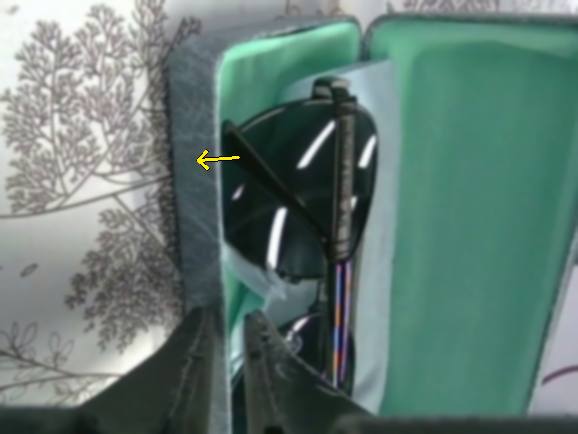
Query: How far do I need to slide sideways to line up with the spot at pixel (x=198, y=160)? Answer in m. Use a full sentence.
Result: Measured sideways from the fingers, the position of the spot at pixel (x=198, y=160) is 0.007 meters to the left.
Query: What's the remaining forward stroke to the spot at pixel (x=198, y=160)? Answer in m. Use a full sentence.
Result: In the pointing direction, the distance still to close between the jaws and the spot at pixel (x=198, y=160) is 0.020 meters.
